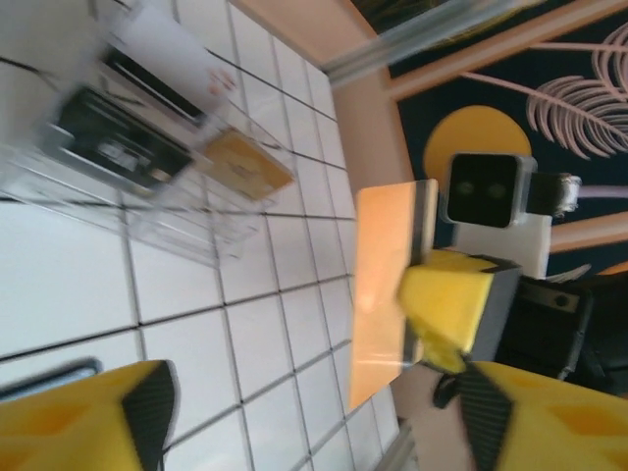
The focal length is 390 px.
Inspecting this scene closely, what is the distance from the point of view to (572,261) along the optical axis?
0.635 m

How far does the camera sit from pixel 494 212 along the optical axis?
21.1 cm

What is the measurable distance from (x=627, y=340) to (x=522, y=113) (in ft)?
1.824

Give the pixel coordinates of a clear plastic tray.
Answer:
(167,186)

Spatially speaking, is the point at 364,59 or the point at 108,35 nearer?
the point at 108,35

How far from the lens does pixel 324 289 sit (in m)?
0.584

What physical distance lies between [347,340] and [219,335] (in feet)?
0.928

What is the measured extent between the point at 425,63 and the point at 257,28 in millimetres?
349

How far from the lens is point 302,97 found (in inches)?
25.88

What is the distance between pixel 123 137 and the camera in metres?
0.263

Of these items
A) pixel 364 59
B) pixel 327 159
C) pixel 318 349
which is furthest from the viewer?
pixel 364 59

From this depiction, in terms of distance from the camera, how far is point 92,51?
0.242m

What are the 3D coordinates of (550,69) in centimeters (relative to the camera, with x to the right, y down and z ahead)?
(40.3, -28.5, 64.9)

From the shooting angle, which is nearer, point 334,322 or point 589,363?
point 589,363

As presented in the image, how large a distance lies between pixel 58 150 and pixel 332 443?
46.4cm

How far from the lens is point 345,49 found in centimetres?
77.0

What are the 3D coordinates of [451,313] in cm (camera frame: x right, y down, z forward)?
(5.7, 3.1, 15.7)

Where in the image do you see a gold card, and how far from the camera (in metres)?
(245,167), 0.346 metres

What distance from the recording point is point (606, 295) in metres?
0.229
